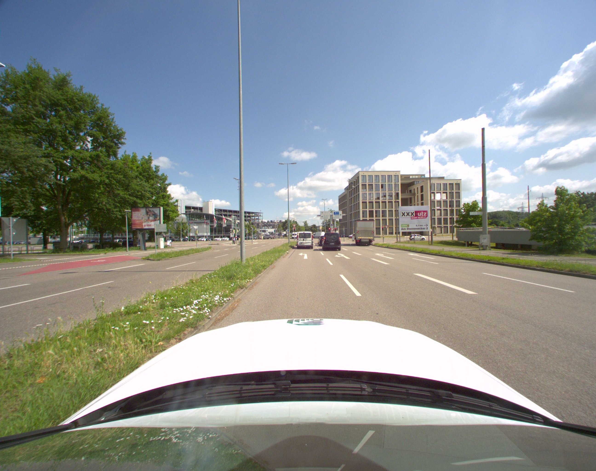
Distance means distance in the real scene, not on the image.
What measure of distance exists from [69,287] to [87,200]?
2963 cm

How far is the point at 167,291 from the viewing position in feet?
17.9

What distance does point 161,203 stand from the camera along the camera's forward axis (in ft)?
118

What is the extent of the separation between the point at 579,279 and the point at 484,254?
850 centimetres

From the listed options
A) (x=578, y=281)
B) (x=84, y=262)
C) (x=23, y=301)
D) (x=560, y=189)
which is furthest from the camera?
(x=84, y=262)

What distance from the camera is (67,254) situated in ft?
73.8

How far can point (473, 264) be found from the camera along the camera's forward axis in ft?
37.0

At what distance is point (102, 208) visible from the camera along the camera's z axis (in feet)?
92.7

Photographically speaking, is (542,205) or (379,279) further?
(542,205)

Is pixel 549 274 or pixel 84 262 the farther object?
pixel 84 262

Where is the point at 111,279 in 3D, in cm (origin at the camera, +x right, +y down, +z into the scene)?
(-754, 176, 883)

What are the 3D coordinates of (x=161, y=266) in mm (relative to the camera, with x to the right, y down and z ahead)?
(-8047, 1855, 12788)

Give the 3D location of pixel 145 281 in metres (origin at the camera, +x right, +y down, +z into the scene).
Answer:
(-5.51, 1.66, 7.84)

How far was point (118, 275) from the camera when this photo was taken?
10026mm

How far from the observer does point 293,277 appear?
7977mm

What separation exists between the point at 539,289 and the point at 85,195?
3634 cm

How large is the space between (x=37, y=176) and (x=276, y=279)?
24.3 meters

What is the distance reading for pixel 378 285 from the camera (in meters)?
6.74

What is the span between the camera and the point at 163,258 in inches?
695

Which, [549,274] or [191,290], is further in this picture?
[549,274]

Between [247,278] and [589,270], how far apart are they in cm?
1200

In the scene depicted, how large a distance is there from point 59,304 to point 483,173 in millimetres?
24845

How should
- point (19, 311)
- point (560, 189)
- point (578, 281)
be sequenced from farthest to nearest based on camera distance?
point (560, 189) → point (578, 281) → point (19, 311)
